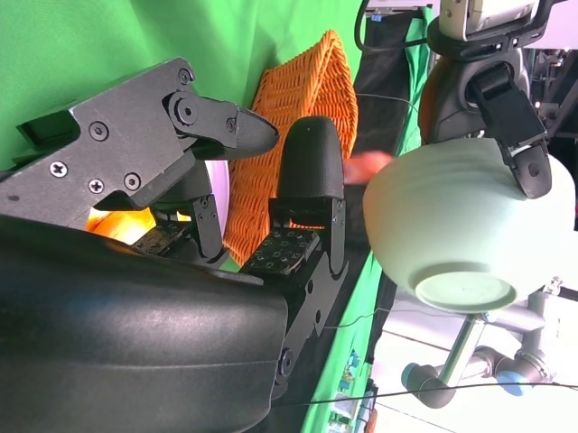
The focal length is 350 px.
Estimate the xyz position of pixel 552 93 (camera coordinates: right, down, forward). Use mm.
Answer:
(3692, -1759, 4965)

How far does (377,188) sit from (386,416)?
1941 mm

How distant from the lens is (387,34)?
44.60 inches

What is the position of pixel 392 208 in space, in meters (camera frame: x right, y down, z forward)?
(0.090, -0.006, 0.323)

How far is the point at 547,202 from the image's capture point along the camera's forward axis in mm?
279

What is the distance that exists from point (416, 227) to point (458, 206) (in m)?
0.039

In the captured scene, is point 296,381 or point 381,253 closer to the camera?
point 381,253

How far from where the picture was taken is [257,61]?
1.318 ft

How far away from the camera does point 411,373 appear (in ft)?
4.877

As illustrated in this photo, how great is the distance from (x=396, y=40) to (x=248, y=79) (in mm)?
916

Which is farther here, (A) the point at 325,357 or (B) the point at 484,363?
(B) the point at 484,363

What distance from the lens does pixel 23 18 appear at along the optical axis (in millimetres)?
177

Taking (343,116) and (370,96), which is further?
(370,96)

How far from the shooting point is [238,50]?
1.167 feet

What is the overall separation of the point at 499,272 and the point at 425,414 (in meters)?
1.914

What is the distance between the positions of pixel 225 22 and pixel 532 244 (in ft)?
1.096

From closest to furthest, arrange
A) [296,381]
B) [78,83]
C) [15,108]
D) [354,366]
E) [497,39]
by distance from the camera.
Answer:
1. [15,108]
2. [78,83]
3. [497,39]
4. [296,381]
5. [354,366]

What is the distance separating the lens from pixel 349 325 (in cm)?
91.0

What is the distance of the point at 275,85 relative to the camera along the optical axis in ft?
1.280

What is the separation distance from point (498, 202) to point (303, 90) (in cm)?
20.1

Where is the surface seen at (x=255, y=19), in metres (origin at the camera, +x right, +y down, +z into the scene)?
(-0.043, -0.214, 0.378)

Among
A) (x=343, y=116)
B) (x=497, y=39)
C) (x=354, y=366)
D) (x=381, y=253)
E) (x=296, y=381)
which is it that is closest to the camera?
(x=497, y=39)

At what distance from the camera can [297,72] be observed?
36.7cm
